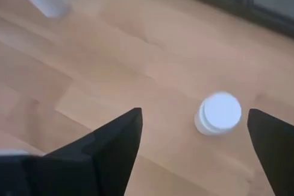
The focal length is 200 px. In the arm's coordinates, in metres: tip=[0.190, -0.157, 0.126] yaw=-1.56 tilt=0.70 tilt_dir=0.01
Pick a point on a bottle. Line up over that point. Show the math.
Bottle: at (220, 113)
Going straight down, the gripper lands at: (185, 140)
Offset right in the image ≈ 0.029 m
Offset up in the image ≈ 0.020 m
Image right, in the arm's axes = (cos(yaw), sin(yaw)) = (cos(-1.56), sin(-1.56)) = (0.011, -1.000)
Image up, in the arm's axes = (-sin(yaw), cos(yaw)) = (1.000, 0.011)
Move = offset right × image right + offset up × image up = 0.029 × (0.011, -1.000) + 0.020 × (1.000, 0.011) = (0.020, -0.029) m
Target = tip + move = (0.190, -0.157) + (0.020, -0.029) = (0.210, -0.186) m
Distance to move = √(0.020² + (-0.029)²) = 0.035 m
Lined up before moving (within 0.02 m)? 0.035 ≥ 0.02, so no
